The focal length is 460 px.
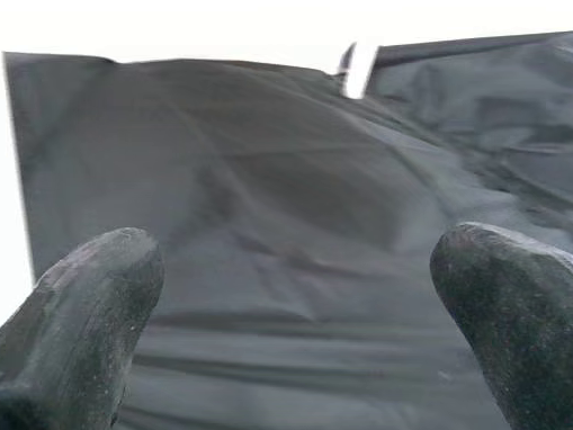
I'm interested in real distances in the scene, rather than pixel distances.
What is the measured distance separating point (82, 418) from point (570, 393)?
0.219 ft

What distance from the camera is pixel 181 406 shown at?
8.38 inches

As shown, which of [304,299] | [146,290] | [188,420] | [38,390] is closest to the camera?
[38,390]

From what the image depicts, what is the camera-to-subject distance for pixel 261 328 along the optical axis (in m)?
0.265

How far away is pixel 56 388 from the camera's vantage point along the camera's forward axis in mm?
56

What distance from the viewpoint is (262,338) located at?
0.853 ft

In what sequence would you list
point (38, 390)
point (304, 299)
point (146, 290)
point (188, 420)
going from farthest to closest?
point (304, 299) → point (188, 420) → point (146, 290) → point (38, 390)

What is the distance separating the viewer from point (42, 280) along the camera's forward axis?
7.0 centimetres

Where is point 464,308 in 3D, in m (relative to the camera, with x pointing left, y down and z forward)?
(-0.035, 0.018, 0.091)

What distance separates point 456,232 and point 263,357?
0.176 meters

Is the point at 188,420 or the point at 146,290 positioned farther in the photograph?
the point at 188,420

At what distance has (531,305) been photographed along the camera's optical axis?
2.79 inches

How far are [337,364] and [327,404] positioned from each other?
2.8 centimetres

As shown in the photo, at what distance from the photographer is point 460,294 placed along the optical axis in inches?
3.59

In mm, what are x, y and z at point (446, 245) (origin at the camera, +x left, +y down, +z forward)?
(-34, 7, 98)

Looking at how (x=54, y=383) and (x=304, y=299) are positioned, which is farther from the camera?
(x=304, y=299)

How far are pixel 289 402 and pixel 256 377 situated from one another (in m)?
0.021

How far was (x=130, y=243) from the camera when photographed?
8.7 cm

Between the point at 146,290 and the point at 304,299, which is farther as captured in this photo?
the point at 304,299

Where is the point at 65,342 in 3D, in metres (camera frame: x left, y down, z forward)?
(0.029, 0.017, 0.059)

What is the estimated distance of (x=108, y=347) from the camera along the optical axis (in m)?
0.067

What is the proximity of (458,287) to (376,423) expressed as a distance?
6.68 inches

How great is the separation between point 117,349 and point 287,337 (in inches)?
8.01
